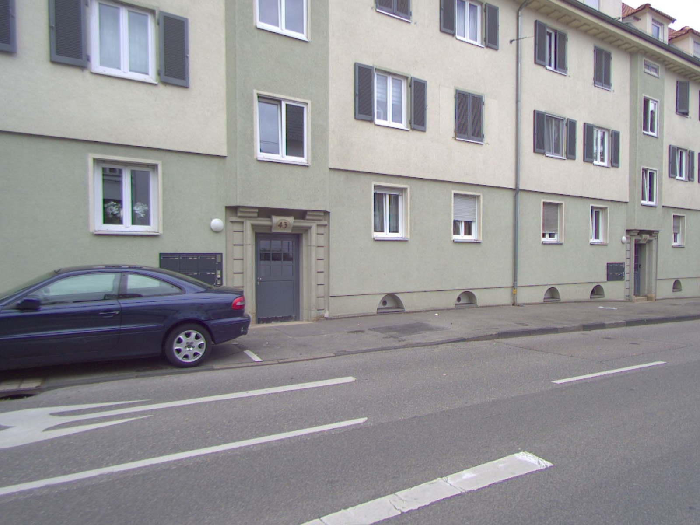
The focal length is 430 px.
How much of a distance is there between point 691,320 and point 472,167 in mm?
7615

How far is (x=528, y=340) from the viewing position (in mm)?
8459

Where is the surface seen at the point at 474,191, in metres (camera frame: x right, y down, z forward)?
(3.98, -2.16, 13.59)

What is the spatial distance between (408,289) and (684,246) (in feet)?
54.6

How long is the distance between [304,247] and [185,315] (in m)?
4.57

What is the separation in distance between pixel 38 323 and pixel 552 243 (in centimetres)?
1502

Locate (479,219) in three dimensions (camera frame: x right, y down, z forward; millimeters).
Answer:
(4133, -1324, 13608)

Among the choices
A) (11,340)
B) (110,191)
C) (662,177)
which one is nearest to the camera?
(11,340)

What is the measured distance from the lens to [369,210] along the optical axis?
11603 millimetres

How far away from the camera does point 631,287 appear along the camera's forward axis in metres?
18.7

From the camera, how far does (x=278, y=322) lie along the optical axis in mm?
9822

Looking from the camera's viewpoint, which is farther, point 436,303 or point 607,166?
point 607,166

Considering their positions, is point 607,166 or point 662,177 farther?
point 662,177

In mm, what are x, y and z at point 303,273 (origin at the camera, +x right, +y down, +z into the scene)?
(-1139, 251, 10737)

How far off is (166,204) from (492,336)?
24.1 ft

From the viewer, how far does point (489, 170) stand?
1368 centimetres

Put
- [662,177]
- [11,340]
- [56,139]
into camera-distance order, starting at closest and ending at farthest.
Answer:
[11,340] < [56,139] < [662,177]

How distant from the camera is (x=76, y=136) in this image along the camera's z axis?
330 inches

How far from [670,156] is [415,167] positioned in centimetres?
1534

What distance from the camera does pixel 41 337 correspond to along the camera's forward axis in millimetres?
5394

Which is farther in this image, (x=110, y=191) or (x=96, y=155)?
(x=110, y=191)

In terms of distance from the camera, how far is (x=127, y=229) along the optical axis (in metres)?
8.85

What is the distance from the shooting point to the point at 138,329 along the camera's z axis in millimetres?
6018
